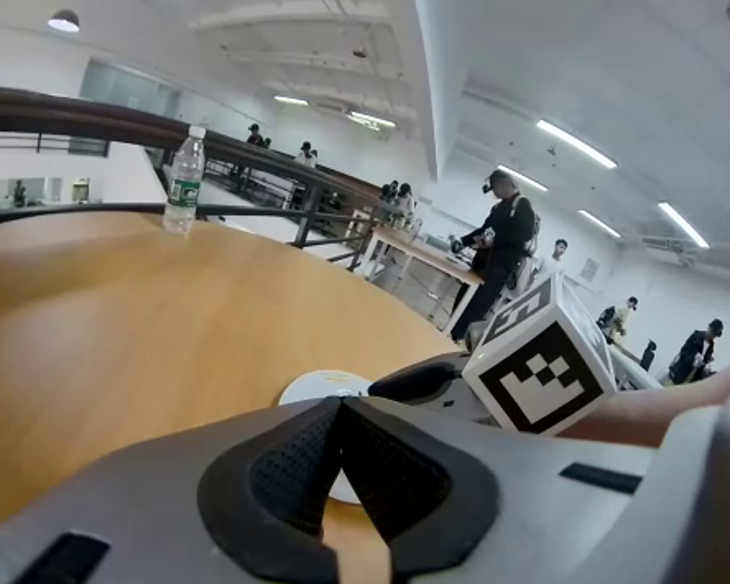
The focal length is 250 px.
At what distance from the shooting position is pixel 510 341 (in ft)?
0.386

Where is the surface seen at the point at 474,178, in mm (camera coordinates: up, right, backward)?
(2583, 2580, -5226)

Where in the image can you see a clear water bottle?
[188,180]

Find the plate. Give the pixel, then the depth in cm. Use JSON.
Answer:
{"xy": [313, 387], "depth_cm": 26.6}

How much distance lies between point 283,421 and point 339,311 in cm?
39.6

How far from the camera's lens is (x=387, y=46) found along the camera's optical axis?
2.827 metres

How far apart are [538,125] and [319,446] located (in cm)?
415.4

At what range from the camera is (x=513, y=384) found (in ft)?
0.393

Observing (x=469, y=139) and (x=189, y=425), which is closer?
(x=189, y=425)

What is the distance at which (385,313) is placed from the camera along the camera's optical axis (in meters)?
0.564

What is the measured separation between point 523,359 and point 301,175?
112.6cm

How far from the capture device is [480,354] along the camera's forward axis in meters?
0.135

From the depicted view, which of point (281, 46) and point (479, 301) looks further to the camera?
point (281, 46)

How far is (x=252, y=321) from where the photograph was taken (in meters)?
0.327

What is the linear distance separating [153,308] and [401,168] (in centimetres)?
603.3

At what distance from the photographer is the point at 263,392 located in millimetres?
237

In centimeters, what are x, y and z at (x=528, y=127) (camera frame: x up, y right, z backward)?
(285.9, 300.5, -352.1)

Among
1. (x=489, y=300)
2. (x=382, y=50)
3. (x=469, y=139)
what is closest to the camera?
(x=489, y=300)

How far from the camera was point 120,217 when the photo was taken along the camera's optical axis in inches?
14.74
